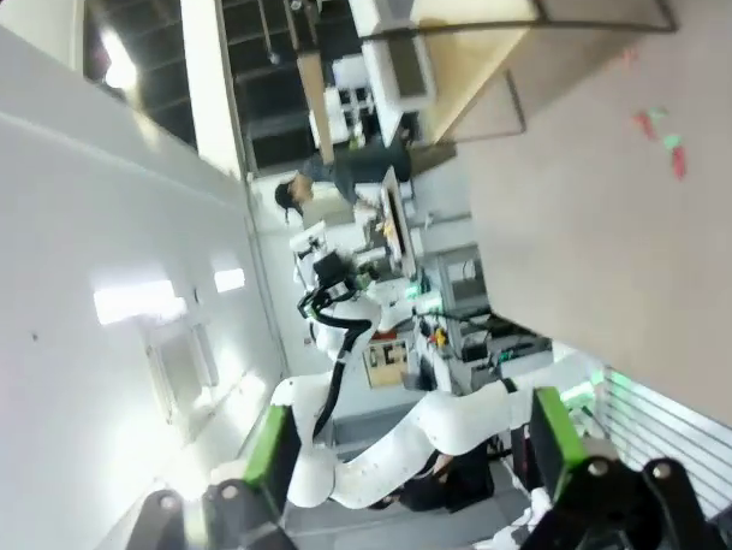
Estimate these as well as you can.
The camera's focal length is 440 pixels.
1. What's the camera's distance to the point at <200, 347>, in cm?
341.3 cm
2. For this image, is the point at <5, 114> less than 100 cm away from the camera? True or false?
False
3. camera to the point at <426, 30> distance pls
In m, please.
0.297 m
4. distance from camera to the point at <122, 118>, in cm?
296.8 cm
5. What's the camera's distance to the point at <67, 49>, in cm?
388.0 cm
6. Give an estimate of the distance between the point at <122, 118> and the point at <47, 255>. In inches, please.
64.4 in
